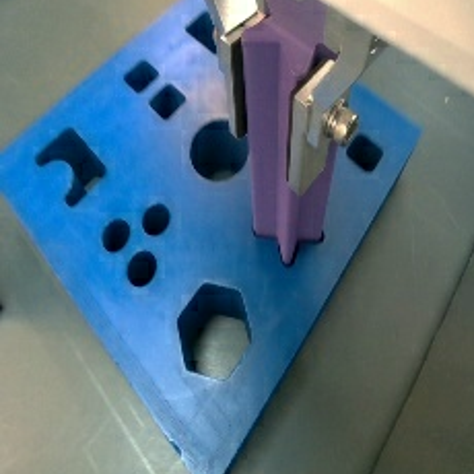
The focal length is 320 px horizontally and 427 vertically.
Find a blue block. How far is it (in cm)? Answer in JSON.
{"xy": [174, 289], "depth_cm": 19.5}
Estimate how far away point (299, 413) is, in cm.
21.5
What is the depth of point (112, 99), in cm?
25.4
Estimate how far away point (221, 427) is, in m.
0.17
